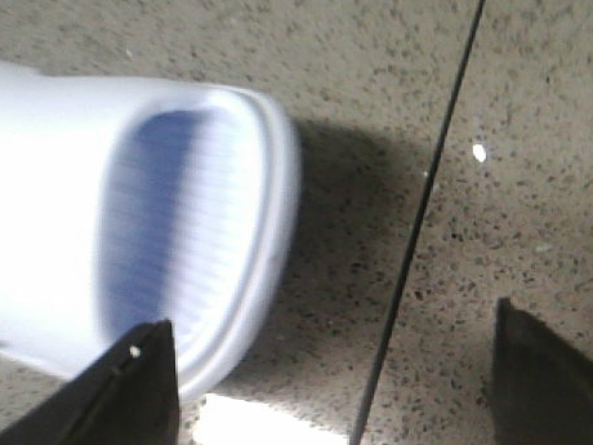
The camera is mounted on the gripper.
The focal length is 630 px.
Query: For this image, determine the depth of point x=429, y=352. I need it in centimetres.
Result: Point x=429, y=352 sits about 21.6 centimetres away.
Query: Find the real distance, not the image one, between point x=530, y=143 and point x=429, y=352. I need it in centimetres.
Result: Looks like 8.1 centimetres.
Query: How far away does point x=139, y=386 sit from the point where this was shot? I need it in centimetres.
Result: I'd estimate 9.9 centimetres.
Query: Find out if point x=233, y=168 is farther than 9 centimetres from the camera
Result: Yep
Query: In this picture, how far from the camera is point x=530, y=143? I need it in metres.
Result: Point x=530, y=143 sits about 0.220 metres away.
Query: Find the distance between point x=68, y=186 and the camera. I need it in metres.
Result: I'd estimate 0.171 metres.
